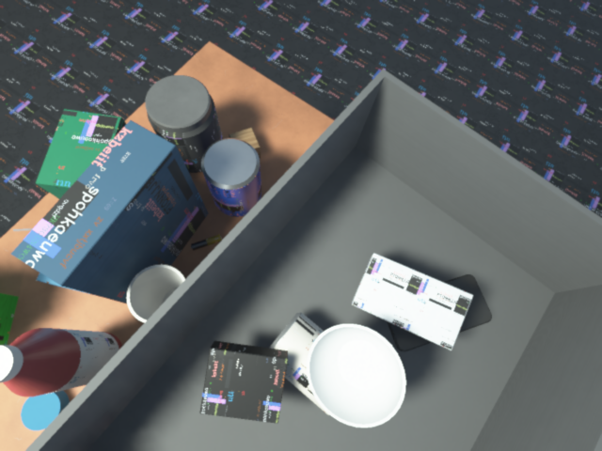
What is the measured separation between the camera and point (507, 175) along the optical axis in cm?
43.4

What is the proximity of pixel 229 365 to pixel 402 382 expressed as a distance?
18.3cm

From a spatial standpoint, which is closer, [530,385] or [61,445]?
[61,445]

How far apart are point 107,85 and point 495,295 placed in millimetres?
1584

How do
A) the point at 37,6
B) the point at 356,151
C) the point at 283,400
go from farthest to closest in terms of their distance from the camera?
1. the point at 37,6
2. the point at 356,151
3. the point at 283,400

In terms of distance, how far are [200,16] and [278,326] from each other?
63.81 inches

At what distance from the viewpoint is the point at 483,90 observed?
5.295 feet

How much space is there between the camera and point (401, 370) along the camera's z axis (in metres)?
0.36

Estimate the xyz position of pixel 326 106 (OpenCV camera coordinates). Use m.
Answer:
(0.110, -0.506, 1.521)

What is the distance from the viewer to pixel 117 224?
33.7 centimetres

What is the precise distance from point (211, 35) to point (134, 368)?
5.229 ft

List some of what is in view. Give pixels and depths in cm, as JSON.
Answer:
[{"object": "bowl", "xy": [356, 375], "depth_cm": 40.9}, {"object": "cup", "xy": [151, 289], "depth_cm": 45.9}, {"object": "box", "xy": [118, 217], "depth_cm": 33.3}, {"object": "can", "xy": [232, 176], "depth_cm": 45.0}]

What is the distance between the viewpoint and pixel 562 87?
165.5cm

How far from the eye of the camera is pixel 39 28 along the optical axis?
1532mm

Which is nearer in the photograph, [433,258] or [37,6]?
[433,258]

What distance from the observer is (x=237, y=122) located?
1.972 feet

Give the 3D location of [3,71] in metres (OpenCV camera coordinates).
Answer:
(-1.209, -0.624, 1.452)

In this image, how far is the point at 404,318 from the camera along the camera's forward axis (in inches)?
17.05
